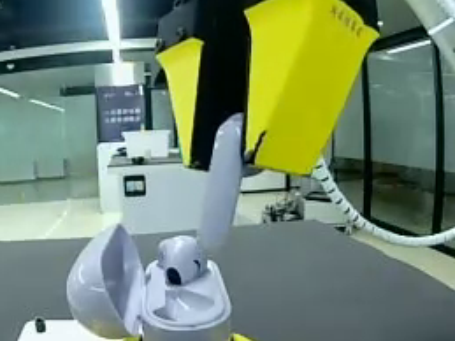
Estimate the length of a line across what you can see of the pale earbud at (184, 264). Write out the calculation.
Actual size ≈ 1.3 cm
Edge pixels: (170, 237), (192, 279)
Size in pixels = √((192 − 170)² + (279 − 237)²) = 47 px
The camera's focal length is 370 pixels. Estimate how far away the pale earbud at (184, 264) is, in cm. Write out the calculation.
Distance from the camera = focal length × actual size / size in pixels = 370 × 1.3 / 47 = 10.2 cm
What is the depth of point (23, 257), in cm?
57.8
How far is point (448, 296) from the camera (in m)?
0.356
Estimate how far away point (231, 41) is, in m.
0.106
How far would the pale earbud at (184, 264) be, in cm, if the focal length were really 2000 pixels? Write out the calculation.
Distance from the camera = focal length × actual size / size in pixels = 2000 × 1.3 / 47 = 55.3 cm
